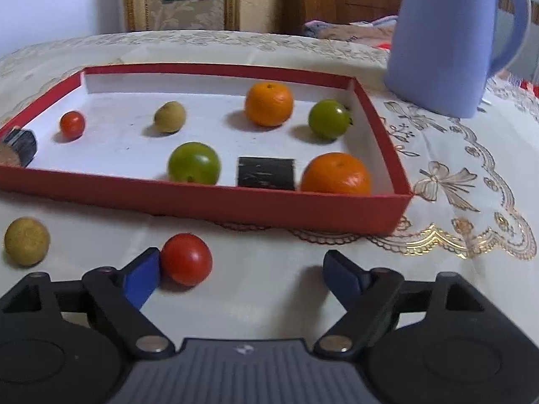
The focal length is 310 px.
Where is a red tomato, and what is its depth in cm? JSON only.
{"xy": [186, 259], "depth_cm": 13.6}
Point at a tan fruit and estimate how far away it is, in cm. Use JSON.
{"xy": [169, 117], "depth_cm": 25.5}
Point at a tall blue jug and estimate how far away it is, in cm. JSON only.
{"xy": [442, 62], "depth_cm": 30.7}
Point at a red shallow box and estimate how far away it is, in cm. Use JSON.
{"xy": [116, 167], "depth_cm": 22.9}
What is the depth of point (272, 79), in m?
0.32
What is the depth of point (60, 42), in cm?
64.7
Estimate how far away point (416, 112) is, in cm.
32.5
